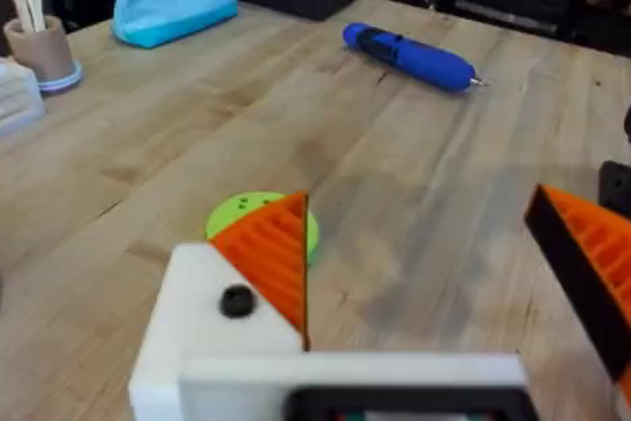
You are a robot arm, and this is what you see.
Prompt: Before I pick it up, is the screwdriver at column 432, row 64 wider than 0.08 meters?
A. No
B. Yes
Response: A. No

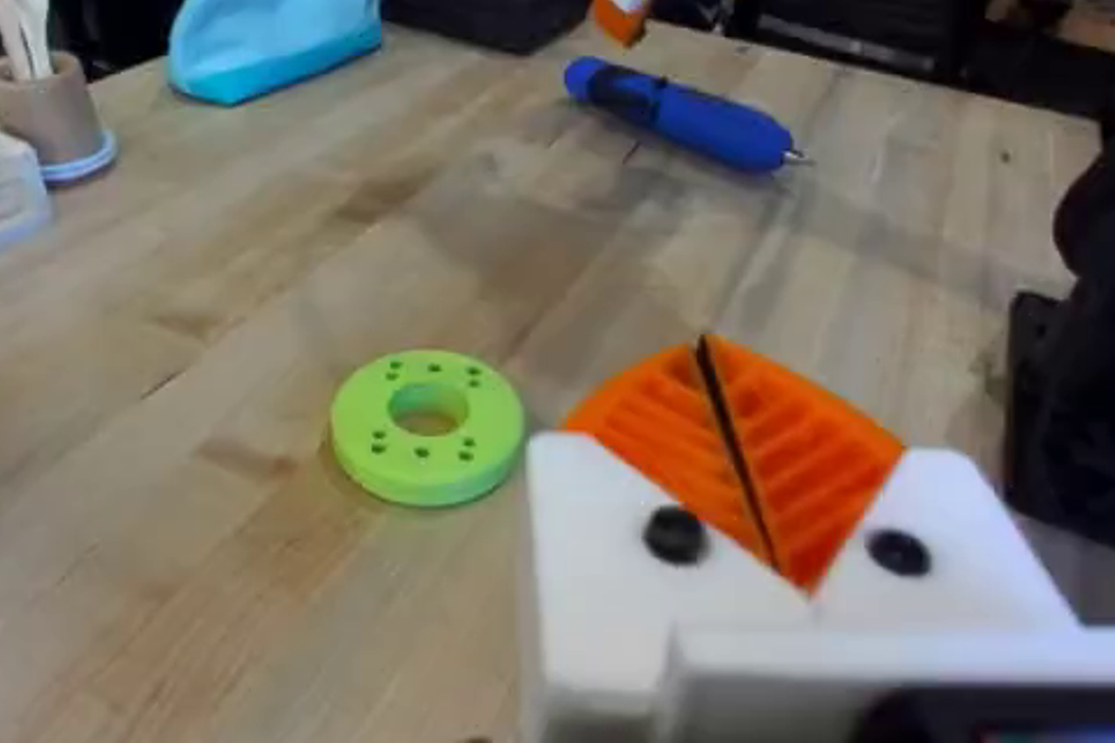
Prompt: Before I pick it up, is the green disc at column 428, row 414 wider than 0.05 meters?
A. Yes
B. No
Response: A. Yes

